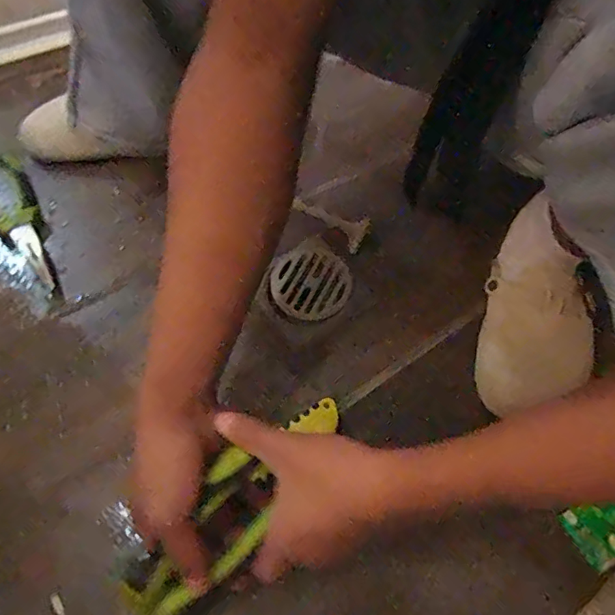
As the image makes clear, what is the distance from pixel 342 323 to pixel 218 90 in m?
0.275

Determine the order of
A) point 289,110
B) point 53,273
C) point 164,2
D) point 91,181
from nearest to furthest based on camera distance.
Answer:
point 289,110
point 164,2
point 53,273
point 91,181

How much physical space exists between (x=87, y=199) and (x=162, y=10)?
10.42 inches

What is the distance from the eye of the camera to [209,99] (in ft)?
0.918

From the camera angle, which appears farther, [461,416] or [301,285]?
[301,285]

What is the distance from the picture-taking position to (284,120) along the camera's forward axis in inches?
11.79

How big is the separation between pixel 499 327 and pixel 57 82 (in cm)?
66.9

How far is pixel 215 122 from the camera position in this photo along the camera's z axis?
289 millimetres

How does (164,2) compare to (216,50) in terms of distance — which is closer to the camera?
(216,50)

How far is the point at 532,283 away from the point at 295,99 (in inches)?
11.31

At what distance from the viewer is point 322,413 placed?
42.2 cm

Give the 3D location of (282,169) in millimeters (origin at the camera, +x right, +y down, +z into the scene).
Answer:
(-17, -91, 314)

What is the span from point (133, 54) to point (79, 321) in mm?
253

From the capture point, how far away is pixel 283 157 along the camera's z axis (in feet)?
1.019

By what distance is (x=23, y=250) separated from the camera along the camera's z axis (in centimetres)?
49.4

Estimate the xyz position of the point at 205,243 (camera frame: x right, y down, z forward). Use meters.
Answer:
(-0.067, -0.043, 0.317)

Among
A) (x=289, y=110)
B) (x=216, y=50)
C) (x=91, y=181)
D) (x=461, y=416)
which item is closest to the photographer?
(x=216, y=50)

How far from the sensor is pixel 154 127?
0.412m

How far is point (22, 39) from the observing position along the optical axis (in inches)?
25.23

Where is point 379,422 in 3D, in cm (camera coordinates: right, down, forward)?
(6.7, 10.7, 45.0)

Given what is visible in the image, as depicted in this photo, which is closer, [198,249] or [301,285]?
[198,249]

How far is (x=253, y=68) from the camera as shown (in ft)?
0.905

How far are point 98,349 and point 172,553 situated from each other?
0.227 m
